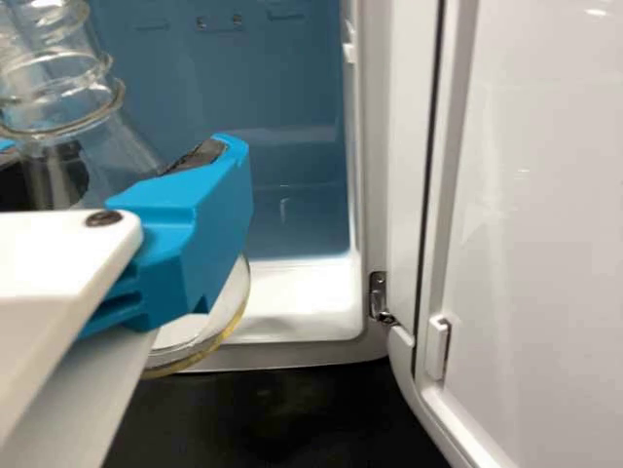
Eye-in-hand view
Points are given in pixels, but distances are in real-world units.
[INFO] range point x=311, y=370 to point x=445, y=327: 5in
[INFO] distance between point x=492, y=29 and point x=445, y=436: 7in
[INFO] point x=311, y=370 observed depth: 11in
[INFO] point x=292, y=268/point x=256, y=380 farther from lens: point x=292, y=268
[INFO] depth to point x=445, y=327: 7in
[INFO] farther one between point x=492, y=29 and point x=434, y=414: point x=434, y=414
